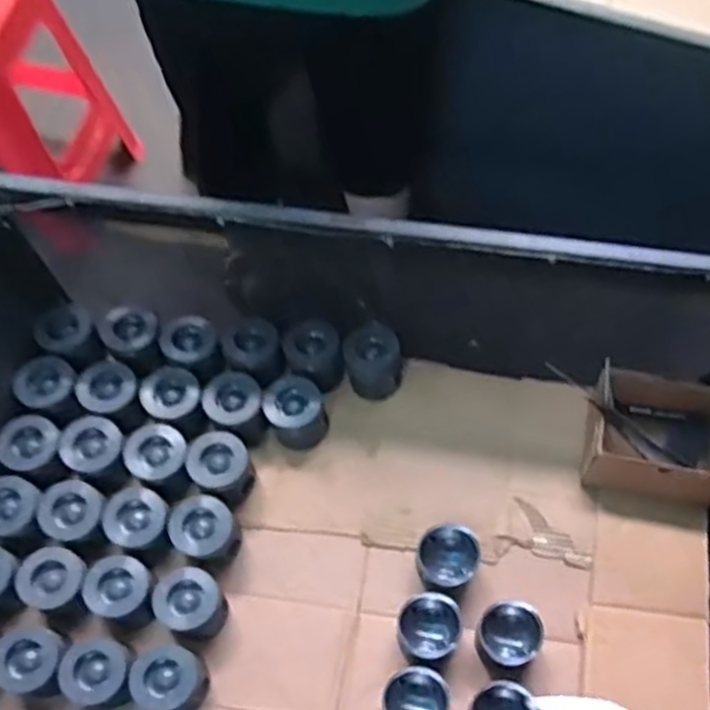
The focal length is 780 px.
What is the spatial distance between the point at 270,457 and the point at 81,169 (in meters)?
0.87

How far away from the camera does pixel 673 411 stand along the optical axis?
1.12m

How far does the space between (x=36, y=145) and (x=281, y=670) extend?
109.4cm

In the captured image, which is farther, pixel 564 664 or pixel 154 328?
pixel 154 328

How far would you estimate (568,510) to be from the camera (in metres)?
1.07

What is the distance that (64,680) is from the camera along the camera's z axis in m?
0.96

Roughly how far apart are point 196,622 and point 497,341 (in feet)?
1.92

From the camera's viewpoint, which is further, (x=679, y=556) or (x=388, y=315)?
(x=388, y=315)

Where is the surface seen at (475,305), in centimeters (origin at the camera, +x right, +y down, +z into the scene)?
(17.7, -6.3, 114.0)

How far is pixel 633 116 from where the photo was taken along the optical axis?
122.3 cm

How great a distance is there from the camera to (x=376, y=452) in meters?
1.16

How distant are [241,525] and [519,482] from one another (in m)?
0.41

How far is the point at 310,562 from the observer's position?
3.551 ft

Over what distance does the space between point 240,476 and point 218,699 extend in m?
0.30

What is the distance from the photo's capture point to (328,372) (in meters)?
1.20

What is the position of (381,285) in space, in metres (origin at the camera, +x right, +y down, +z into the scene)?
(0.043, -0.091, 1.165)

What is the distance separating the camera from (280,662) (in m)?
1.01

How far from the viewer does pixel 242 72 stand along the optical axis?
1.28m

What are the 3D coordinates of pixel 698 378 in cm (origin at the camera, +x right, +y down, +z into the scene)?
(48.7, 3.7, 107.0)

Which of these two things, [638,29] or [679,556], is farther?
[638,29]

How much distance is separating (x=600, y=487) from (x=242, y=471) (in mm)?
510
